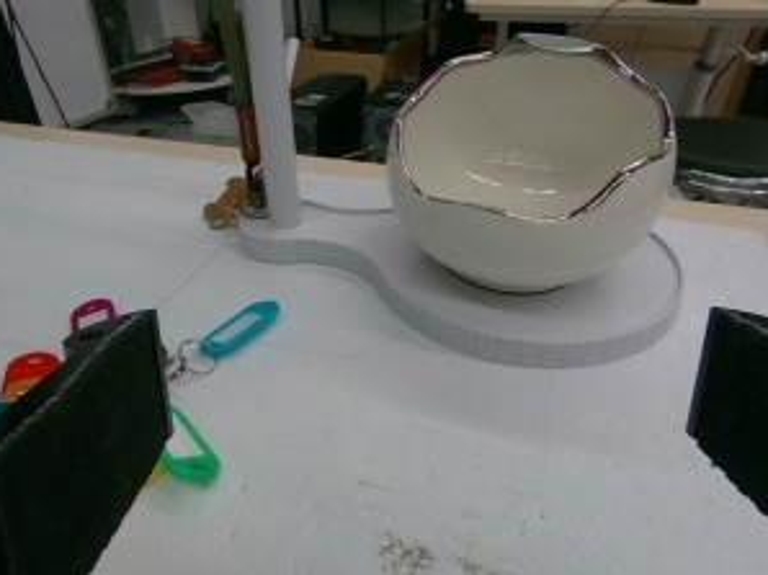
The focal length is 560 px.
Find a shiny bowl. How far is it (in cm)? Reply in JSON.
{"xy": [534, 143], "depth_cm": 30.6}
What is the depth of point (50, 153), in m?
0.49
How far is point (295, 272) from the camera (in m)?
0.33
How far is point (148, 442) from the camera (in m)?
0.08
